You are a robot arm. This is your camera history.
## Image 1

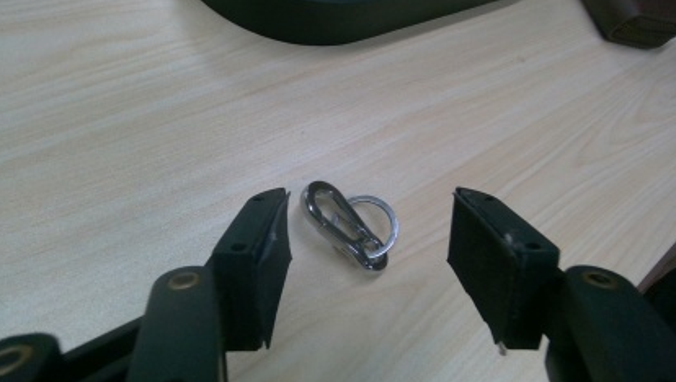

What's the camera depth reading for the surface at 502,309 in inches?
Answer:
3.0 inches
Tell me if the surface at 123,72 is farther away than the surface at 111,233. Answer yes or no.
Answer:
yes
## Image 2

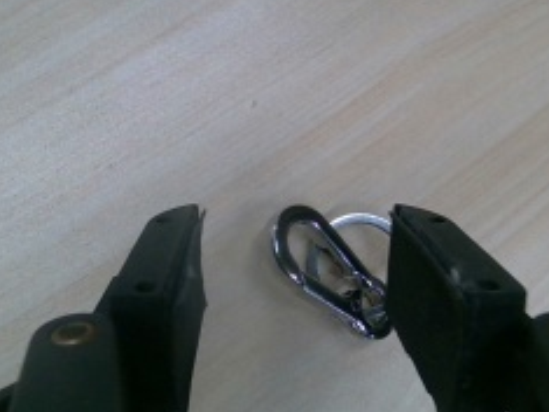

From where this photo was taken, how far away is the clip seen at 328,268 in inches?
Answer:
6.0 inches
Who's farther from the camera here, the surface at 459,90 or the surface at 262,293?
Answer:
the surface at 459,90
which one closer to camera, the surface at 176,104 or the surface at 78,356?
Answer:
the surface at 78,356
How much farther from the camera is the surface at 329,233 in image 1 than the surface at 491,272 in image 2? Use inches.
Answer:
2.9 inches
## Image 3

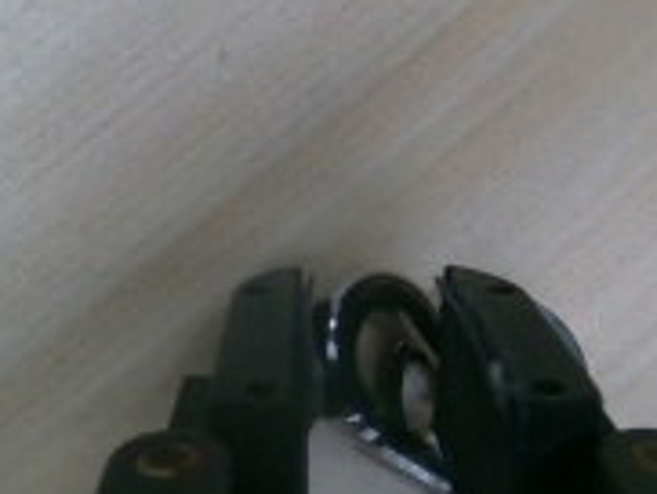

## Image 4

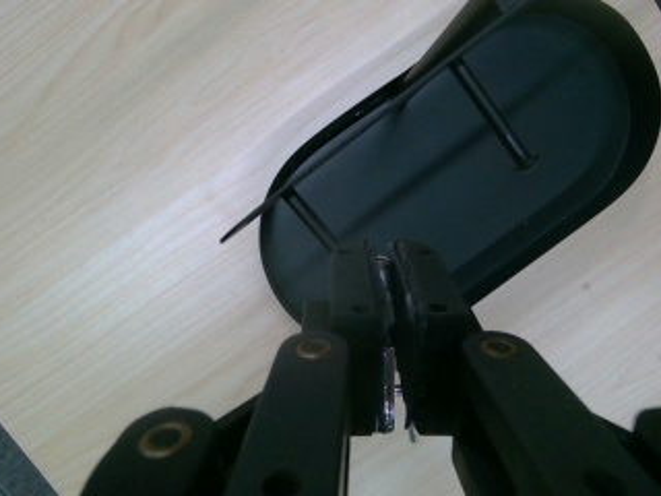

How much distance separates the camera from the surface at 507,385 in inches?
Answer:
2.5 inches
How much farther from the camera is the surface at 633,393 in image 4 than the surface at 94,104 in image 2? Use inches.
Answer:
7.8 inches
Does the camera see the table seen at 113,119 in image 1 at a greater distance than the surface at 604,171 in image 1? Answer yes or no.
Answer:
no
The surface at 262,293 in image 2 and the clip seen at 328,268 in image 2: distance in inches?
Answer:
0.8 inches
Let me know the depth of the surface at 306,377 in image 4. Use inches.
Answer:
2.6 inches
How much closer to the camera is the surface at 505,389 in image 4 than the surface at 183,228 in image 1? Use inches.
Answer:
3.3 inches
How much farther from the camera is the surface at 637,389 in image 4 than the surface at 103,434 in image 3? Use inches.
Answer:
9.0 inches
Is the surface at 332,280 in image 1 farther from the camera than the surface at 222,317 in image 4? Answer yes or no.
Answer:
no
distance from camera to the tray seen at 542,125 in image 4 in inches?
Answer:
12.5 inches
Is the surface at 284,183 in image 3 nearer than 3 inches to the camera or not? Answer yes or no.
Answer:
no
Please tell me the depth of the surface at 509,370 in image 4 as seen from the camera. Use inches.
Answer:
2.6 inches
